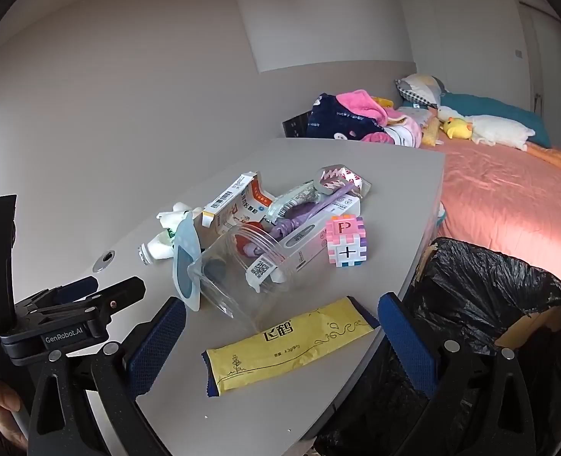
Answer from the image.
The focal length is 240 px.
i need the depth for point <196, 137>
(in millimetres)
It's about 505 millimetres away.

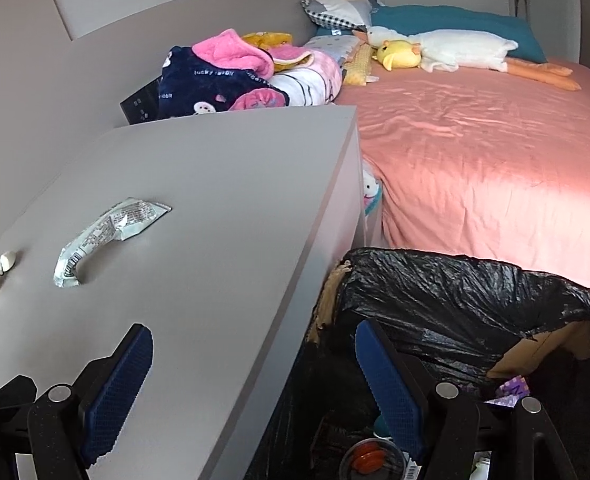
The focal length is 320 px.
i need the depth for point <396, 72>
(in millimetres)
It's about 1197 millimetres away.

